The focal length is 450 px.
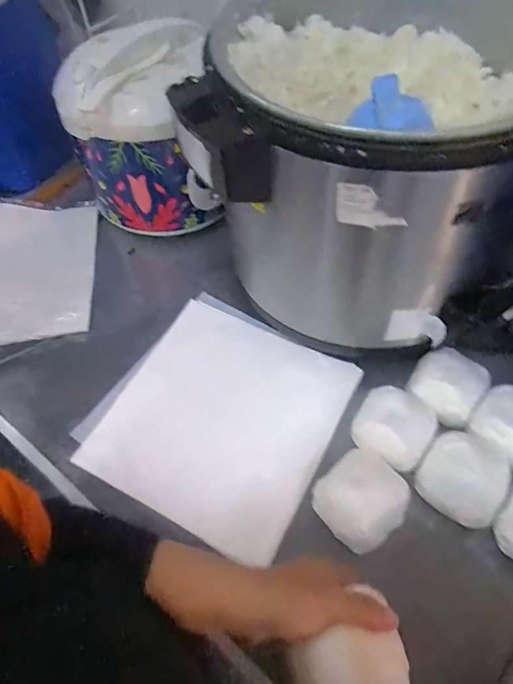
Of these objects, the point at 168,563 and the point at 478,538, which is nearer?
the point at 168,563

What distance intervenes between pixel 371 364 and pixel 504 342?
174 millimetres

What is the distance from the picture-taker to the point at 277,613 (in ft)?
1.111

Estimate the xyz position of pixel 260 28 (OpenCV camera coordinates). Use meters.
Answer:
(0.004, -0.332, 0.468)

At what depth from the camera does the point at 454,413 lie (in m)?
0.511

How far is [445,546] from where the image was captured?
1.557 feet

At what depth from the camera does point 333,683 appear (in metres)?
0.321

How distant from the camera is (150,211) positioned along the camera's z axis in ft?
2.241

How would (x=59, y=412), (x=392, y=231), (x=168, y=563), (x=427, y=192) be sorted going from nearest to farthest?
(x=168, y=563), (x=427, y=192), (x=392, y=231), (x=59, y=412)

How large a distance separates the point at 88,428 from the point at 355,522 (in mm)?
330

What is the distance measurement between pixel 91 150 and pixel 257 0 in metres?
0.272

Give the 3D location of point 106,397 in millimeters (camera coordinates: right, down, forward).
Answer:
(-193, 71, 585)

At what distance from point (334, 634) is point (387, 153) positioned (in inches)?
13.92

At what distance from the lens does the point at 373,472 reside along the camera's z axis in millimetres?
456

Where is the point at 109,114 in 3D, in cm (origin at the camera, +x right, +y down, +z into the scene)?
(-18.6, -29.0, 56.5)

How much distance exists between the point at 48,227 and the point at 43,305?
0.167 meters

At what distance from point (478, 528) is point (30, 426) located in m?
0.523

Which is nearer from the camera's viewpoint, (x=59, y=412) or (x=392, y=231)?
(x=392, y=231)

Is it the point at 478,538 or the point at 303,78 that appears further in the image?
the point at 303,78

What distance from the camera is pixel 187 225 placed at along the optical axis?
705 millimetres

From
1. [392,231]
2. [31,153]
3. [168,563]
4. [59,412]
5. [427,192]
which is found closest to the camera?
[168,563]

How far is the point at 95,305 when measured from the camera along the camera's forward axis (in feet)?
2.189

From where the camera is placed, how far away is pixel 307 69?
1.685 feet
